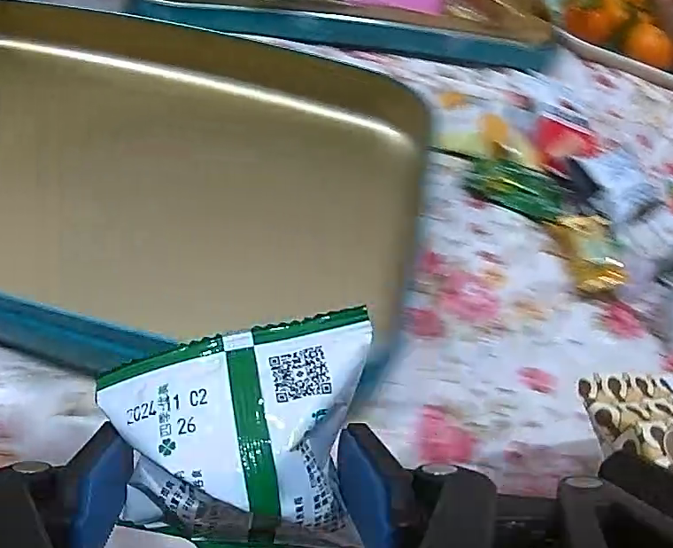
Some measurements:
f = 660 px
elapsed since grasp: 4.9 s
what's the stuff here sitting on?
A floral-patterned cloth
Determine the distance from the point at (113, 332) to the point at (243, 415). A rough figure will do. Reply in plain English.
Measured point to point, the point at (113, 332) and the point at (243, 415) are 3 inches apart.
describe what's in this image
A gripper holds a small green and white packet next to a gold-coloured tray with a teal rim, with wrapped items scattered on a floral cloth and some orange fruit in the top right corner.
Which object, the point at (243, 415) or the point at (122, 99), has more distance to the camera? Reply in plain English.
Comparing how far the point at (243, 415) and the point at (122, 99) are from the camera, the farther is the point at (122, 99).
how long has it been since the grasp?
It has been 4.9 s since the grasp.
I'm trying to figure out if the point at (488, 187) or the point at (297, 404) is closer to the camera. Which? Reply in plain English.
Comparing how far the point at (488, 187) and the point at (297, 404) are from the camera, the nearer is the point at (297, 404).
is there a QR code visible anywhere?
Yes, there is.
